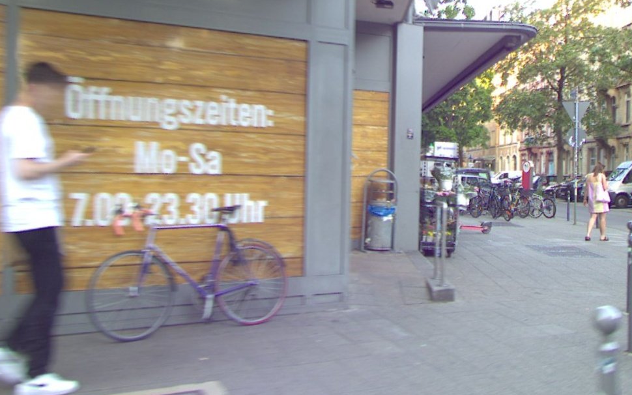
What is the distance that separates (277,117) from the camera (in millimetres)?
5995

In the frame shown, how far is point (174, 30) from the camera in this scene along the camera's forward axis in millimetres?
5576

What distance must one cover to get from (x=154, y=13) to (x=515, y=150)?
75.9 m

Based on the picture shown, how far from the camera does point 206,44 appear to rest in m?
5.68

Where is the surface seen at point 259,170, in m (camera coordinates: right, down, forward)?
(-0.50, -0.24, 5.93)

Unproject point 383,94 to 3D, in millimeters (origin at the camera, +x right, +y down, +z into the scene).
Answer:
(1039, -1507, 9717)

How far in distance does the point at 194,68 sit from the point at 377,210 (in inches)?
170

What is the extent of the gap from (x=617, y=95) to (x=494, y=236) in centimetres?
4136

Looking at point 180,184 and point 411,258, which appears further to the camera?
point 411,258

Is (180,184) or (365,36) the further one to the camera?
(365,36)

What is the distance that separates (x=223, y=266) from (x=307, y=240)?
842 mm

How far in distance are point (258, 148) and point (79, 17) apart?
5.84 feet

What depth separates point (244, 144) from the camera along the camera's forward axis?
5.87 metres

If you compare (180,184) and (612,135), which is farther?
(612,135)

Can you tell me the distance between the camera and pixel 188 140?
5.69 meters

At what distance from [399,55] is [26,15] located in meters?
5.69

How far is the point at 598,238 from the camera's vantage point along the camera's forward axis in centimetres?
1347

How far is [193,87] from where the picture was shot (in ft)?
18.6

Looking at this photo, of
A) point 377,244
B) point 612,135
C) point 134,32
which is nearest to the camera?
point 134,32

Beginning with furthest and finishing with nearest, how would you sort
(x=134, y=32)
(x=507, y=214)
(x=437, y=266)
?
(x=507, y=214) > (x=437, y=266) > (x=134, y=32)

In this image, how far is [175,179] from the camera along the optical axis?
18.6 feet

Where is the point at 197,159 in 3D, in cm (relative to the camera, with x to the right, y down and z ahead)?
(-102, -32, 571)

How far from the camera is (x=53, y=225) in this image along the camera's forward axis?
4.38m
